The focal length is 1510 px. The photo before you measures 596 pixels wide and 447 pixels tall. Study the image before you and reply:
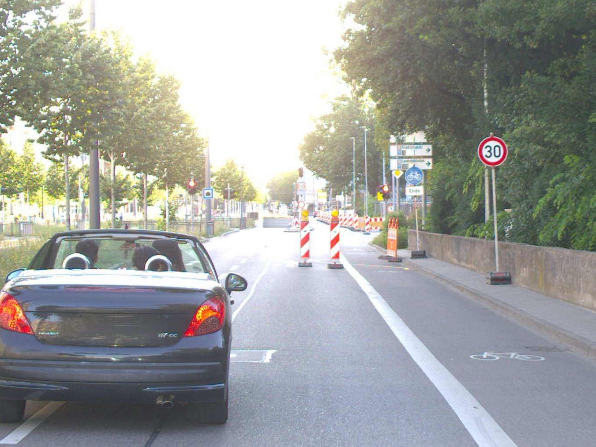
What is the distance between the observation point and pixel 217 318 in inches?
401

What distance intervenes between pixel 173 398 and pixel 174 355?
0.28 metres

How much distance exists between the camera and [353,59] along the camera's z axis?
47631 millimetres

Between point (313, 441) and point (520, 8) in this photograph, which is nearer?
point (313, 441)

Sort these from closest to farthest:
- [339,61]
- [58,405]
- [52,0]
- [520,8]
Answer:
[58,405]
[520,8]
[52,0]
[339,61]

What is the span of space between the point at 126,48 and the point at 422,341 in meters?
25.0

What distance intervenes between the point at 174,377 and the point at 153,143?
41.5 meters

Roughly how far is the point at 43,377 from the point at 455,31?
25.8 meters

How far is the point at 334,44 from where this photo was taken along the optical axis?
156ft

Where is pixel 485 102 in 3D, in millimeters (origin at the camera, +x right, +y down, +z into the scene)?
(5225, -3355, 42196)

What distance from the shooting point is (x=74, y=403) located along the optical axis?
9755 millimetres

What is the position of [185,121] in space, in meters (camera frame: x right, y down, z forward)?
(-4.52, -4.08, 60.83)

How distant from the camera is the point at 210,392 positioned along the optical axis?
9.78m

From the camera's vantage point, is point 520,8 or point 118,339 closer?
point 118,339

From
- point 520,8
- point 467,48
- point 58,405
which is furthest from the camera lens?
point 467,48

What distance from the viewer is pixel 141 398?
32.0ft

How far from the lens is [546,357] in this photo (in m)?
16.4

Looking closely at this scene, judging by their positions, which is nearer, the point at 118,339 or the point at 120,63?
the point at 118,339

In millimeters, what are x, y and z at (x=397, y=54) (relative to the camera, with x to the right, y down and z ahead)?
(2808, -4724, 42608)

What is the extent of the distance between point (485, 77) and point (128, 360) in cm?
3306

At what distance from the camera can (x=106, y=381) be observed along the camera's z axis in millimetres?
9778

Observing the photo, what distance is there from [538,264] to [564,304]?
4.46 meters

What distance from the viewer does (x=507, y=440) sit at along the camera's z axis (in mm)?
10341
